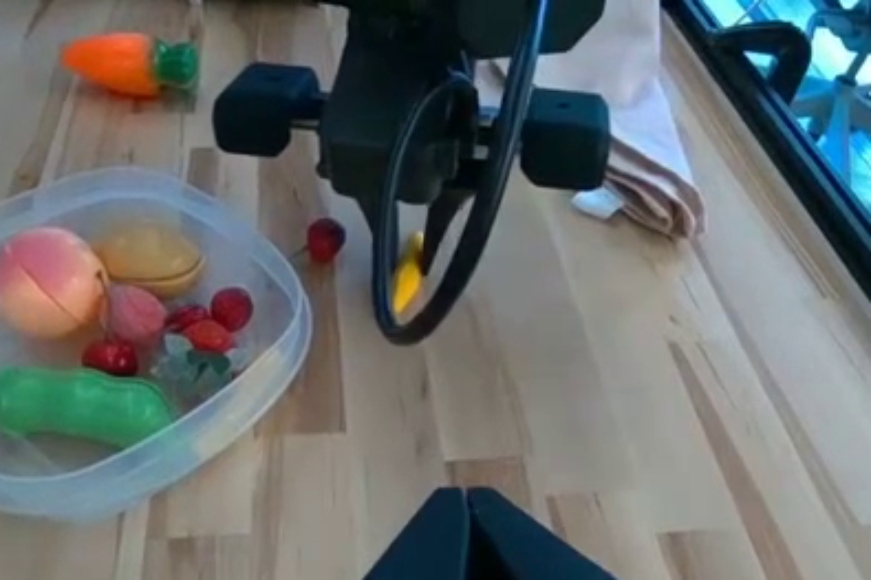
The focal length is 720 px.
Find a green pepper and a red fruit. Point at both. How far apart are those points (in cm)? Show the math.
Green pepper: pixel (98, 406), depth ~ 29.6 cm
Red fruit: pixel (113, 358), depth ~ 31.8 cm
Difference across the image ~ 2.1 cm
Depth difference = 31.8 - 29.6 = 2.2 cm
Distance = sqrt(difference across the image**2 + depth difference**2) = sqrt(2.1**2 + 2.2**2) = 3.0 cm
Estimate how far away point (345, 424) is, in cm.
33.9
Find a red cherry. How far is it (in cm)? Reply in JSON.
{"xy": [325, 230], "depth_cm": 39.8}
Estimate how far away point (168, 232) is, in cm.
34.9
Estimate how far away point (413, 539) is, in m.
0.09
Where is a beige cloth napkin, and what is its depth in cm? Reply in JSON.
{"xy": [607, 69], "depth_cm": 52.6}
